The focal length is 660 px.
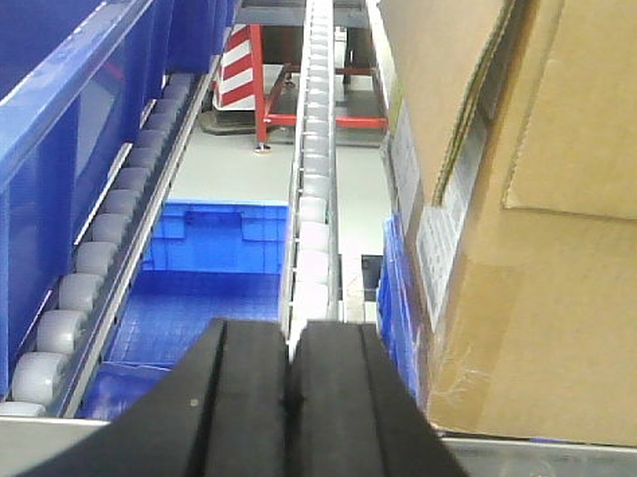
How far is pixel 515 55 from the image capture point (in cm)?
23.0

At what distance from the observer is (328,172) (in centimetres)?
58.1

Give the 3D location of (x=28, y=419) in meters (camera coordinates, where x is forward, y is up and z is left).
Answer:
(0.321, -0.088, 0.141)

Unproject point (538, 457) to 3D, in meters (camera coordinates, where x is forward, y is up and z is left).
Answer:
(0.316, -0.100, -0.100)

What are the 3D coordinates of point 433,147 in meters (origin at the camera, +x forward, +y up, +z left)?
(0.287, 0.039, -0.049)

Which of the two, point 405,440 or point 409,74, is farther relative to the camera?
point 409,74

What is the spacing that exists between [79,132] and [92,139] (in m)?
0.042

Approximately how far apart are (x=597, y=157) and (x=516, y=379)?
10.9 cm

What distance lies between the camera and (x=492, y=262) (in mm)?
263

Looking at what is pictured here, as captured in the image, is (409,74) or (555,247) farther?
(409,74)

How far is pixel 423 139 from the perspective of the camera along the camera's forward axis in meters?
0.308

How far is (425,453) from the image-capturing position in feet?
0.269

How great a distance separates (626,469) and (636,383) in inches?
1.99

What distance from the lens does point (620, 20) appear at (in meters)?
0.209

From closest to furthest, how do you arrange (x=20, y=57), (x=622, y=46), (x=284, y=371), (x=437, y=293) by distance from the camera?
(x=284, y=371) → (x=622, y=46) → (x=437, y=293) → (x=20, y=57)

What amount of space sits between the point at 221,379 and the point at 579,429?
0.261 m

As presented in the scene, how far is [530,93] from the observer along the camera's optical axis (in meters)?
0.227

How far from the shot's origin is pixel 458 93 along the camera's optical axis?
0.259m

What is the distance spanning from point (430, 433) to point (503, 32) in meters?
0.183

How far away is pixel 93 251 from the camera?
0.450 meters

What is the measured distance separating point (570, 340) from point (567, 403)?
0.037m

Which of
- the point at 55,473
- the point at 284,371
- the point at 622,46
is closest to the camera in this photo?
the point at 55,473

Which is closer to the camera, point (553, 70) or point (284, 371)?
point (284, 371)
